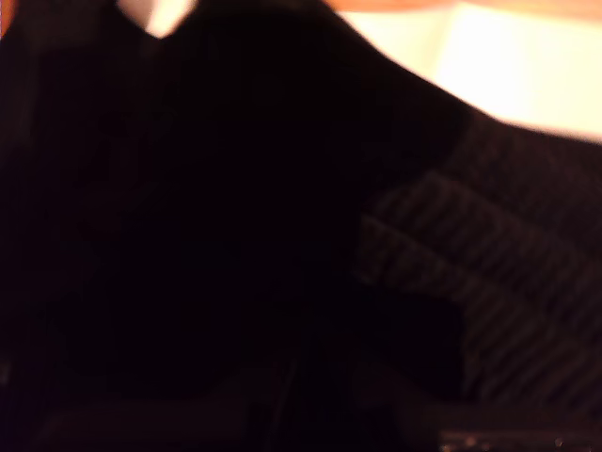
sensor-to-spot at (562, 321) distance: 12.5 centimetres
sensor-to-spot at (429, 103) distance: 13.0 centimetres
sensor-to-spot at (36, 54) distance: 14.4 centimetres
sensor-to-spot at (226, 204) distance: 13.6 centimetres
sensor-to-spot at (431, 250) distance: 12.8 centimetres
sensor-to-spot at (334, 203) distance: 13.1 centimetres
